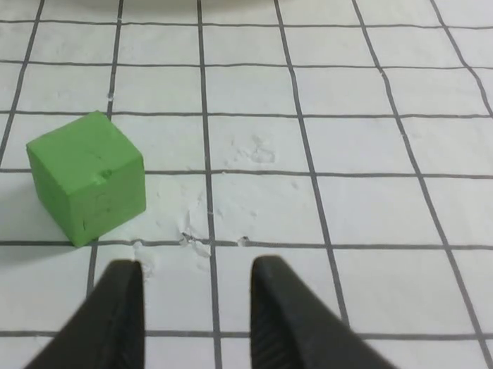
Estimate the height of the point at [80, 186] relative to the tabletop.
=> approximately 3.6 centimeters
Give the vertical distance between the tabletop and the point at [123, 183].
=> approximately 2.7 centimeters
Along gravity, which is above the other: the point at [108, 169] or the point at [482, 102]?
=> the point at [108, 169]
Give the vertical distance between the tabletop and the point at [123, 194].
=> approximately 2.1 centimeters
